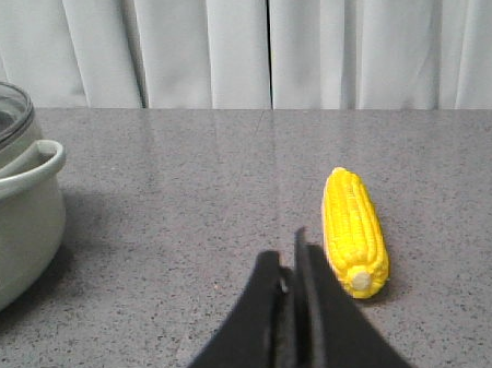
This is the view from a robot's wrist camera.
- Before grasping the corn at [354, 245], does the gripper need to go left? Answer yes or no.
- no
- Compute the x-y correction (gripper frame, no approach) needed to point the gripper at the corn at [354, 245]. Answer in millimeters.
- right 50 mm / down 147 mm
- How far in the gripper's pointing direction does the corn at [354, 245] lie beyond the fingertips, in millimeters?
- 259 mm
